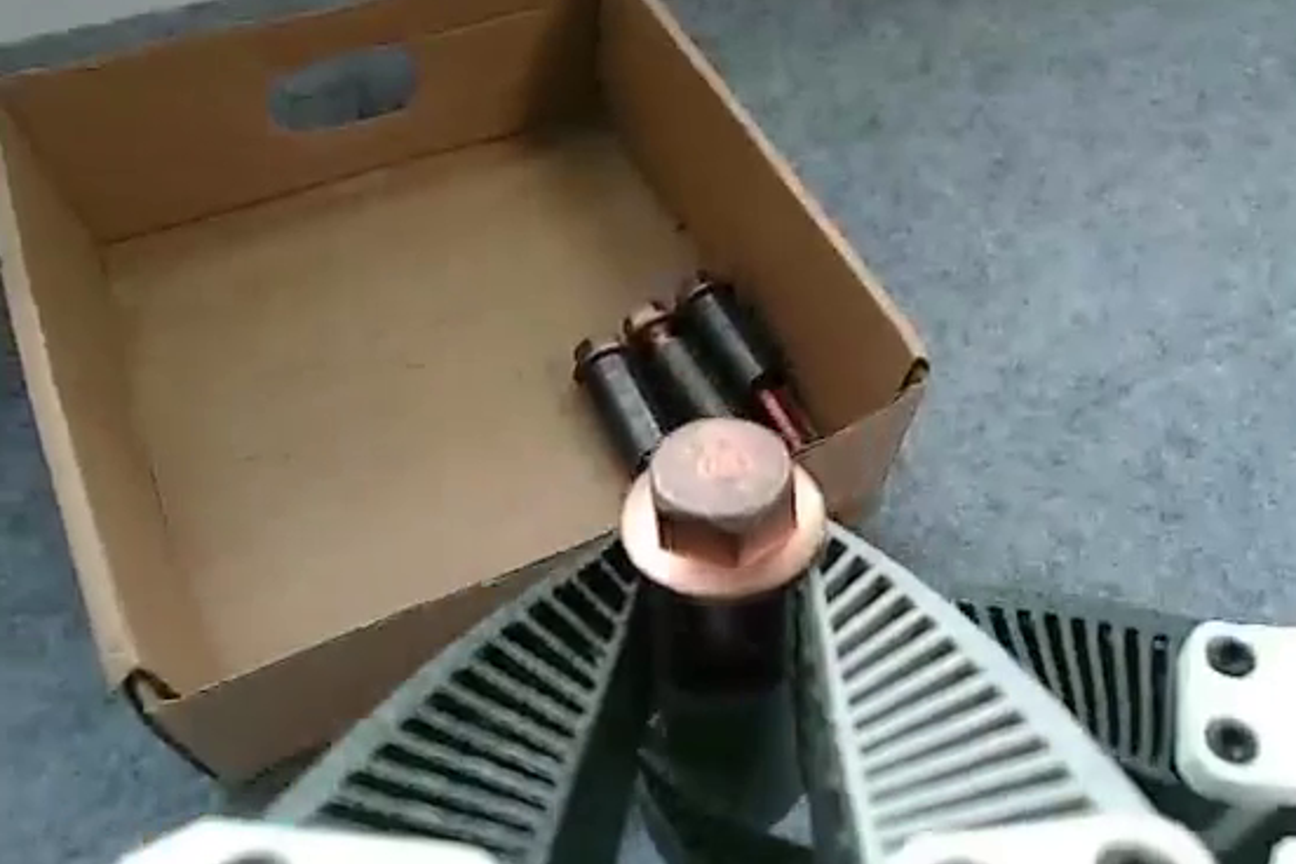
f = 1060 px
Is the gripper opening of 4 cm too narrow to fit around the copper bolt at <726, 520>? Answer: No
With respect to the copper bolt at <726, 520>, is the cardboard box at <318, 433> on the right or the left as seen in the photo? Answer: Left
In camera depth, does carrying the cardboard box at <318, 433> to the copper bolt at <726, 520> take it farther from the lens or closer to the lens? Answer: Closer
